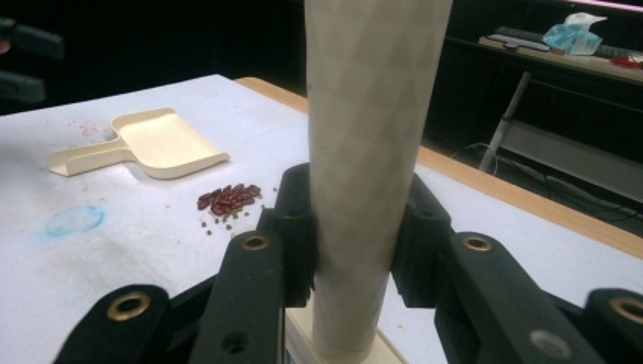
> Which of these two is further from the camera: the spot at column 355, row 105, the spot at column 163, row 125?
the spot at column 163, row 125
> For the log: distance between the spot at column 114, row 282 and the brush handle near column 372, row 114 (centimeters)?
29.9 cm
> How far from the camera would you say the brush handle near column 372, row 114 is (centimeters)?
6.1 cm
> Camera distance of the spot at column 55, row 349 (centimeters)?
22.9 cm
